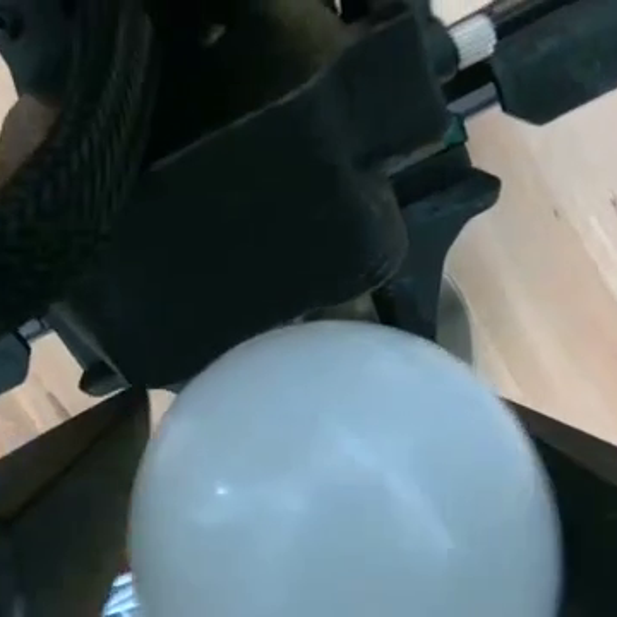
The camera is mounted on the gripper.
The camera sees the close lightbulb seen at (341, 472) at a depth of 71 millimeters.
